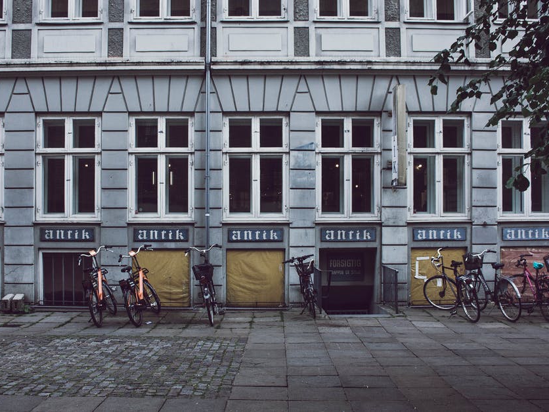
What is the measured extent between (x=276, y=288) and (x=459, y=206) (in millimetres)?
4356

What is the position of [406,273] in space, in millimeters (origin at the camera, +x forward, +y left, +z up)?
(11954, -2780, -1418)

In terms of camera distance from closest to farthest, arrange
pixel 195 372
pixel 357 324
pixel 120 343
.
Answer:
pixel 195 372 < pixel 120 343 < pixel 357 324

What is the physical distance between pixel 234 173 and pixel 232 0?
3.77 metres

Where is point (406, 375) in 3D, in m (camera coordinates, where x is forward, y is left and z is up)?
(6.71, -1.57, -2.01)

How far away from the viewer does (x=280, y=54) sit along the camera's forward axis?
1191cm

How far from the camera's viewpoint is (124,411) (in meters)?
5.28

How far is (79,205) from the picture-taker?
11981 mm

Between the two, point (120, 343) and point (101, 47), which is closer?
point (120, 343)

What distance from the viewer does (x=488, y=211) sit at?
1211 centimetres

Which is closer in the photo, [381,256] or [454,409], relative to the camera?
[454,409]

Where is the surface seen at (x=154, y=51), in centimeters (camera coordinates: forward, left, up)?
(1181, 256, 329)

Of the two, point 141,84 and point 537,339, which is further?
point 141,84

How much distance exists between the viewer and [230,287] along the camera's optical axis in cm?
1181

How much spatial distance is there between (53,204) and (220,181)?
12.2ft

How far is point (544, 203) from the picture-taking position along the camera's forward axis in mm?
12513

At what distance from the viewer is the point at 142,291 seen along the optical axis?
33.7 ft

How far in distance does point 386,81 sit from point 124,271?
6689 mm

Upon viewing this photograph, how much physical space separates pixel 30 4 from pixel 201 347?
8.54m

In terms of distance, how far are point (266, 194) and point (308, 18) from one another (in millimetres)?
3875

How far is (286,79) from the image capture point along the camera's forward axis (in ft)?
38.9

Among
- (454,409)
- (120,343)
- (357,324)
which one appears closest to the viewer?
(454,409)

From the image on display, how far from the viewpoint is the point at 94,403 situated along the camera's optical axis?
18.1 feet
